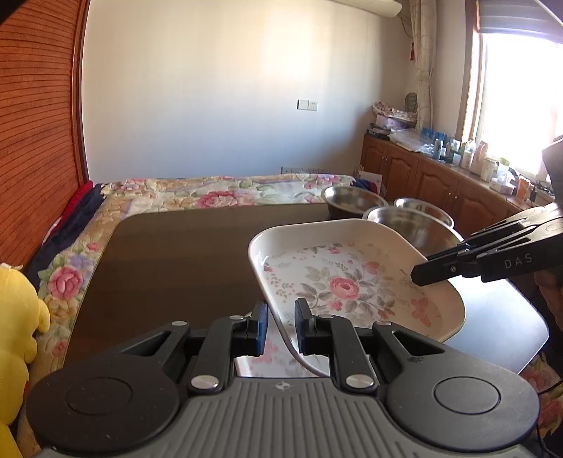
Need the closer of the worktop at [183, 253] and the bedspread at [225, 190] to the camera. the worktop
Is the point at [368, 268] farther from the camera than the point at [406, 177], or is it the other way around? the point at [406, 177]
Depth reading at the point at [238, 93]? 5.6 ft
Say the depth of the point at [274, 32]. 4.9 ft
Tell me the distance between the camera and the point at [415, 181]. 5.2 ft
